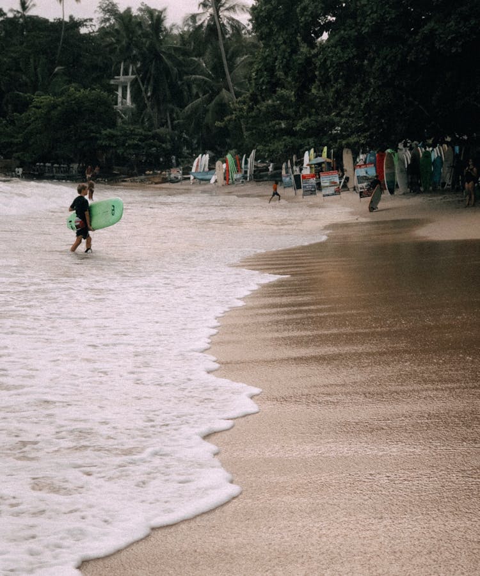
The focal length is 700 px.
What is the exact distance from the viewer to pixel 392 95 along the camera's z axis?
20734 mm

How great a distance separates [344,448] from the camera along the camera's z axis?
11.0 ft

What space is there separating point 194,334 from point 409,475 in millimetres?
3532

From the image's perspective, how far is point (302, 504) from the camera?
9.27ft

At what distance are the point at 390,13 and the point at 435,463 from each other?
17267mm

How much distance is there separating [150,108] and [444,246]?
170 ft

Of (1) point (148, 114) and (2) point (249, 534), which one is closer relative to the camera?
(2) point (249, 534)

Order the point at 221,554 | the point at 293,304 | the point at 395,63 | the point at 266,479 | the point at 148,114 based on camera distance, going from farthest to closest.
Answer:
the point at 148,114, the point at 395,63, the point at 293,304, the point at 266,479, the point at 221,554

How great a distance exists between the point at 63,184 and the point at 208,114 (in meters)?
11.9

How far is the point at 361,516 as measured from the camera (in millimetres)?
2693

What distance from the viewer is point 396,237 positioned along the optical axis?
14.7 meters

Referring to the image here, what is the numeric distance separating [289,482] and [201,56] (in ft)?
196

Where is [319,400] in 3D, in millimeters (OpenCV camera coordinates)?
(462, 656, 4098)

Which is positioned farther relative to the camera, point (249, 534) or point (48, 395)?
point (48, 395)

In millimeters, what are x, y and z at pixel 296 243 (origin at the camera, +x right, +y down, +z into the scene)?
(1213, -953, 15023)

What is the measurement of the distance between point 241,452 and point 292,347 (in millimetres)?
2073

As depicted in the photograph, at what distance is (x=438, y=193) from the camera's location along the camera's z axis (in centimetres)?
2678

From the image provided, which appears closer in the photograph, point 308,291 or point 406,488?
point 406,488

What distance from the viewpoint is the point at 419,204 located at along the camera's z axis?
24.0 m

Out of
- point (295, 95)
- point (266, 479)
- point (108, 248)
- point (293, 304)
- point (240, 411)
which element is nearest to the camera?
point (266, 479)

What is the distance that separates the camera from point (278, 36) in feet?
68.4

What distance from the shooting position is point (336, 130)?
38.4 meters

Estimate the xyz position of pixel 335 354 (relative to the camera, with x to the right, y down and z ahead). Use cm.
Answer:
(70, 49, 516)
